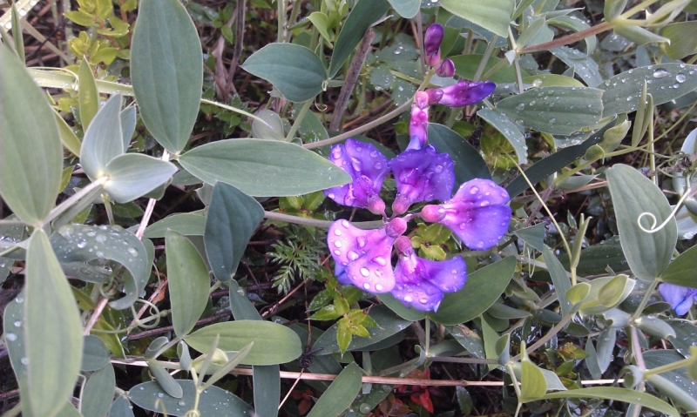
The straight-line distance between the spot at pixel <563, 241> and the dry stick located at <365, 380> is 3.0 inches.
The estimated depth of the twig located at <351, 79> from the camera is 6.9 inches.
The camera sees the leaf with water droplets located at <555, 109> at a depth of 6.4 inches.
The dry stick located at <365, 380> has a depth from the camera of 6.7 inches.
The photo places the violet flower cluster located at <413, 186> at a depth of 6.2 inches.
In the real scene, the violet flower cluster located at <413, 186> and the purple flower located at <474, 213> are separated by 0.6 inches, point to point.
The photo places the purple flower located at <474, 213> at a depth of 6.0 inches.
